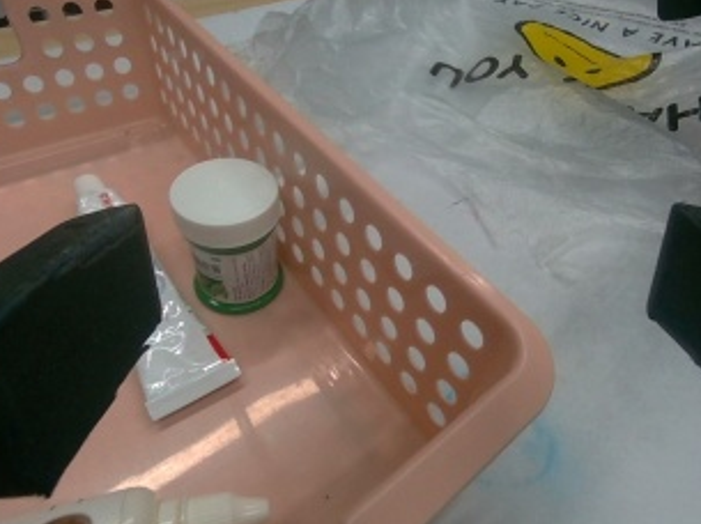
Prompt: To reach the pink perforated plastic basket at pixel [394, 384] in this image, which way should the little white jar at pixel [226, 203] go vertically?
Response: down

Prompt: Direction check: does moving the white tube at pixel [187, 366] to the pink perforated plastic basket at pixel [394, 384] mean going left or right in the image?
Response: right

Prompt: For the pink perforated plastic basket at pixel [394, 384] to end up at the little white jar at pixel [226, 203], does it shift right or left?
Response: left

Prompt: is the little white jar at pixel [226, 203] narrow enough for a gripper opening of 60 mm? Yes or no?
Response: yes

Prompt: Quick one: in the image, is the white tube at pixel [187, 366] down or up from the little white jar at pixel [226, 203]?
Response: down

